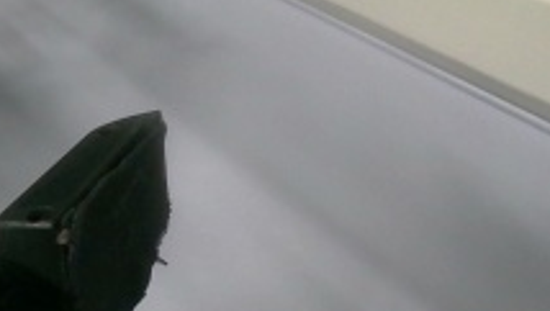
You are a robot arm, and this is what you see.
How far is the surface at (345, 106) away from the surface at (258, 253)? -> The distance is about 7.4 centimetres.
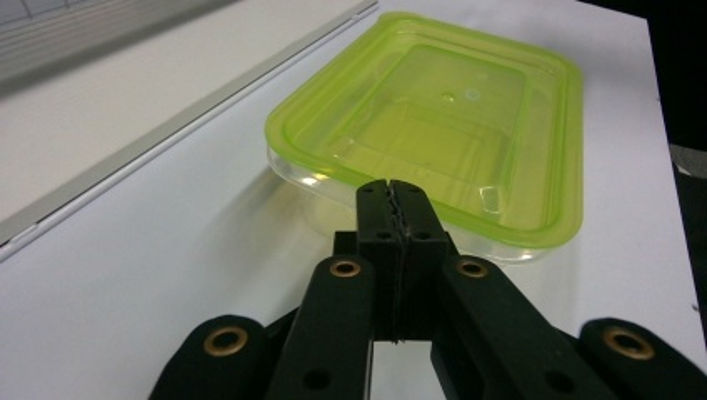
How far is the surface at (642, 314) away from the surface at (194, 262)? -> The distance is about 18.5 centimetres.
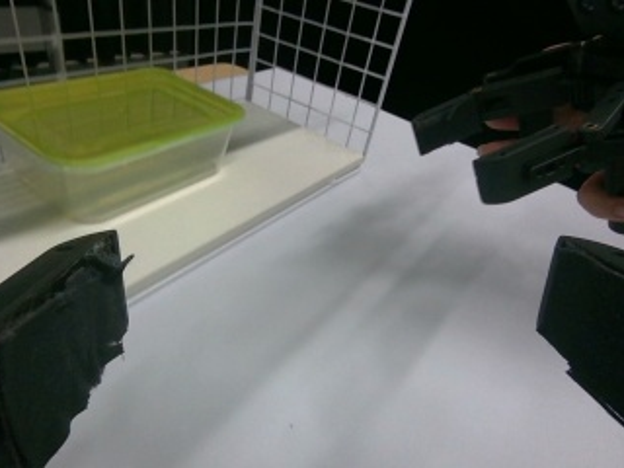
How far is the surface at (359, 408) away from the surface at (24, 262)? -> The distance is about 19.2 centimetres.
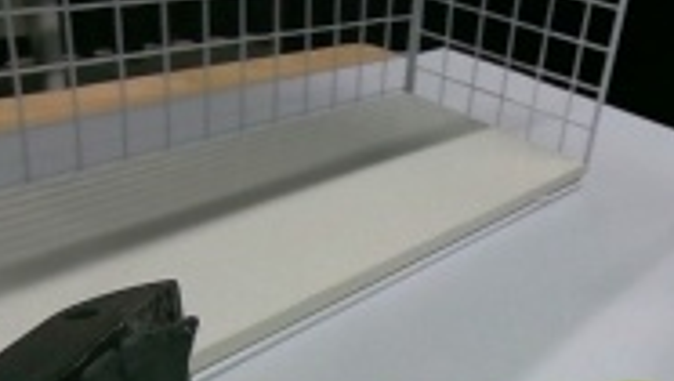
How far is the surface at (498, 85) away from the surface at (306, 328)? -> The distance is about 41.1 centimetres.
